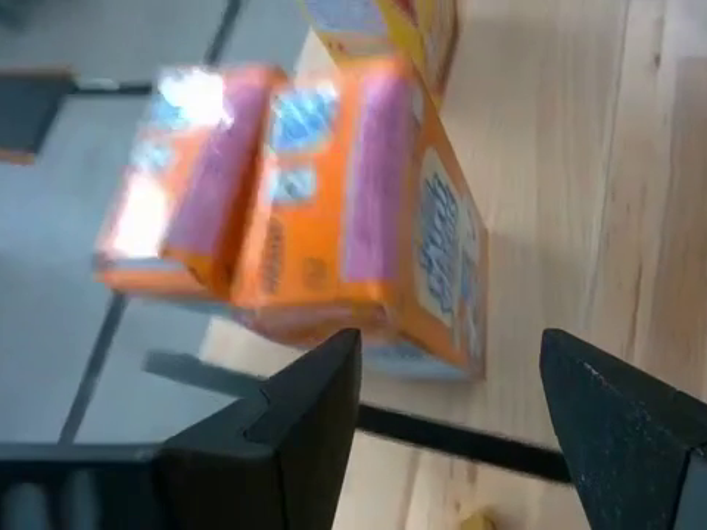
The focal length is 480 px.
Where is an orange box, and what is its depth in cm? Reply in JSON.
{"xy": [173, 230], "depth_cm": 12.2}
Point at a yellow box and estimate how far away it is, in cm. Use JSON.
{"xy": [363, 28], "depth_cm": 20.4}
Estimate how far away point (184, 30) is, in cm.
207.0
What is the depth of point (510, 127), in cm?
24.4
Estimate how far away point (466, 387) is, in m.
0.21
